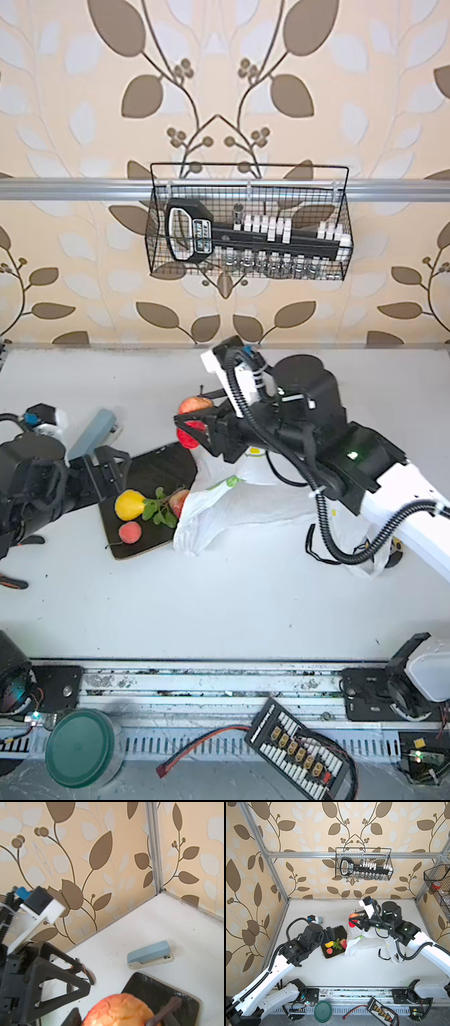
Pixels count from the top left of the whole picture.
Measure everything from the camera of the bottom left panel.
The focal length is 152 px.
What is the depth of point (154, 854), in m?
0.736
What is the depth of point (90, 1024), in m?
0.076
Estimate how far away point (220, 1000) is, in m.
0.393
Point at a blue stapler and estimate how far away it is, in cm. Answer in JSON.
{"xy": [149, 953], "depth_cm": 48.2}
